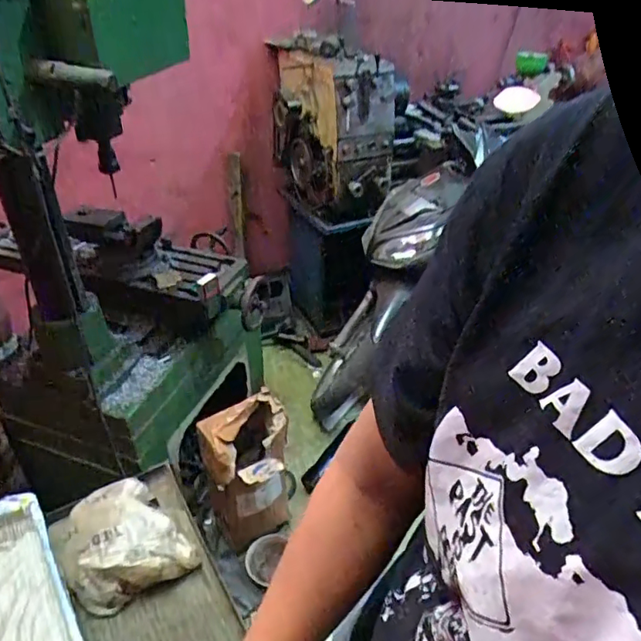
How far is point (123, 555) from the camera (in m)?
0.699
